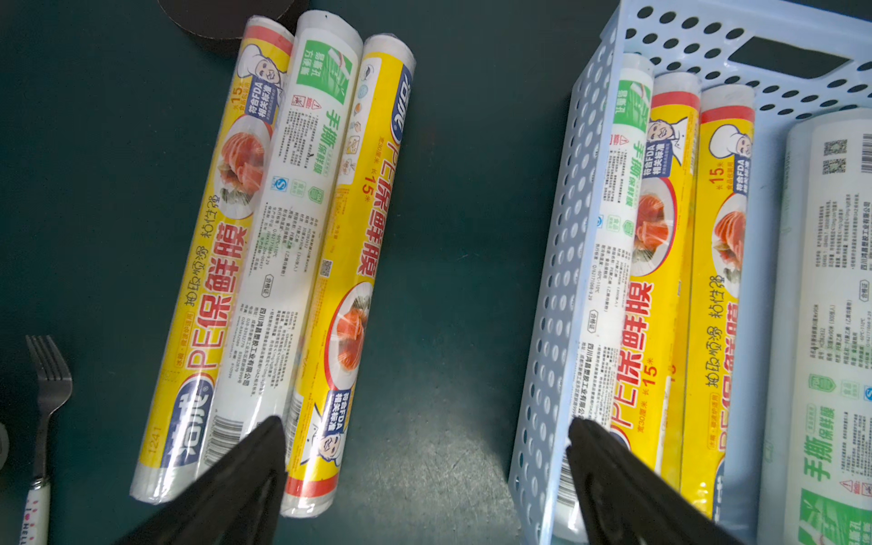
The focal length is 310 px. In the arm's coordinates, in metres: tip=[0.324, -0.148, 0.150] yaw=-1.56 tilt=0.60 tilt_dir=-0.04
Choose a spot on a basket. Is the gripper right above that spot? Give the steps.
Basket: pixel (686, 35)
Going straight down, the gripper lands at: (426, 360)
Offset right in the picture ≈ 0.160 m
Offset up in the picture ≈ 0.194 m
Picture right, in the arm's axes = (cos(yaw), sin(yaw)) = (cos(-1.56), sin(-1.56)) = (0.011, -1.000)
Picture up, in the arm's axes = (-sin(yaw), cos(yaw)) = (1.000, 0.011)
Move = offset right × picture right + offset up × picture up = 0.160 × (0.011, -1.000) + 0.194 × (1.000, 0.011) = (0.196, -0.158) m
New position = tip + move = (0.324, -0.148) + (0.196, -0.158) = (0.520, -0.306) m
Distance to move = √(0.196² + (-0.158)²) = 0.252 m
Lined up (within 0.02 m)? 0.252 ≥ 0.02, so no
